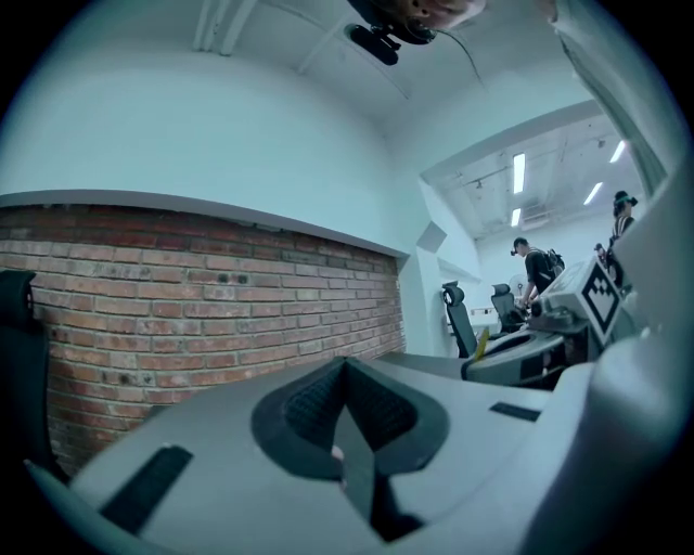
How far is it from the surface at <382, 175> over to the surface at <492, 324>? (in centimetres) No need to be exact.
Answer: 184 cm
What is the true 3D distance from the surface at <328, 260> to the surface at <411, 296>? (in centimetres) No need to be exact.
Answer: 69 cm
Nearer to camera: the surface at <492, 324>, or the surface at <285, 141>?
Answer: the surface at <285, 141>
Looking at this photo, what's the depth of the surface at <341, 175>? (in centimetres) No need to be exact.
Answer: 84 cm
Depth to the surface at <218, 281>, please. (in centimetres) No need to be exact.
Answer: 50 cm
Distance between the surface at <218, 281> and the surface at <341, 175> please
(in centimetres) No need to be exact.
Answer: 81 cm
